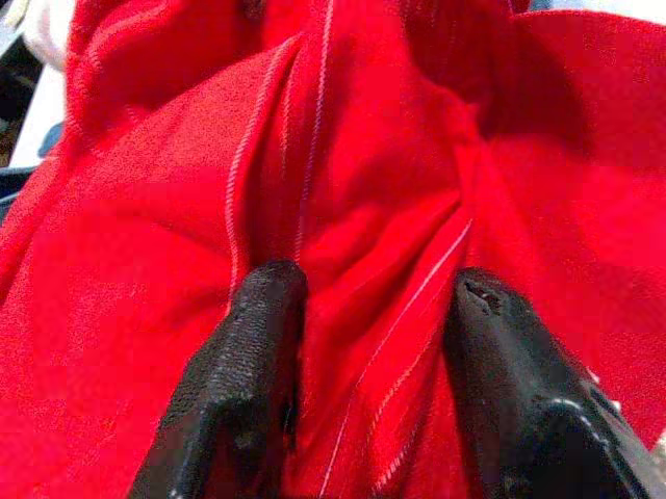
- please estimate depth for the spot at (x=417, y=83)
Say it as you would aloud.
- ten centimetres
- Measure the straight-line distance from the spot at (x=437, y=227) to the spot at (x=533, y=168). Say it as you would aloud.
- four centimetres
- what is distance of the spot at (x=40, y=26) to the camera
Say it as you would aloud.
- sixteen centimetres
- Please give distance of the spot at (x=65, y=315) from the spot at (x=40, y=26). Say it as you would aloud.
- thirteen centimetres
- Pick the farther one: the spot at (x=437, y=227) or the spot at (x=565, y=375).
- the spot at (x=437, y=227)
